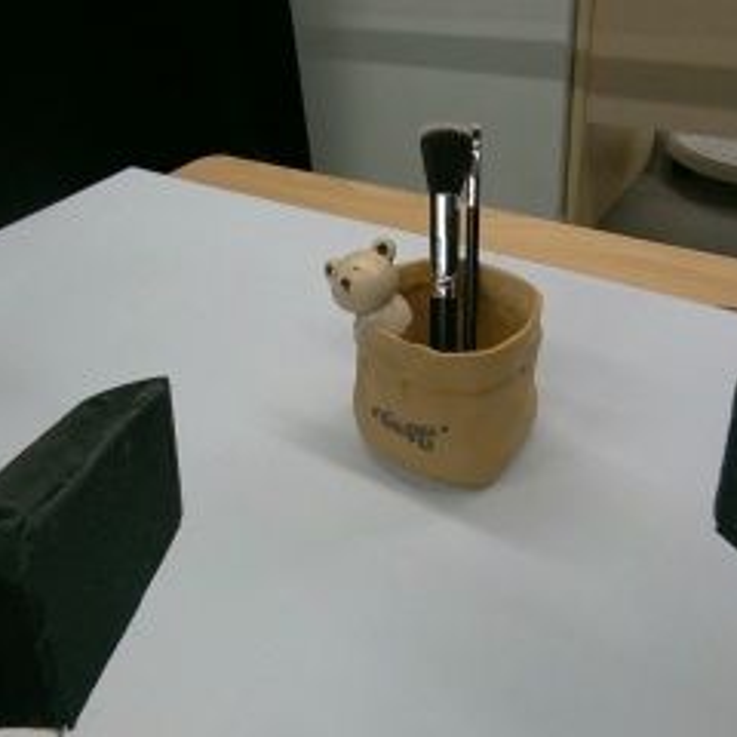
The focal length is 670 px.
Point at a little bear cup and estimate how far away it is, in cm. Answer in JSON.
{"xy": [446, 406], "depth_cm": 26.4}
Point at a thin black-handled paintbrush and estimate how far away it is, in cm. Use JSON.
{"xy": [446, 139], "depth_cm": 28.4}
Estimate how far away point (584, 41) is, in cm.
135.5
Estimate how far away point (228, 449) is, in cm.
33.0
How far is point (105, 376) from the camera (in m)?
0.390
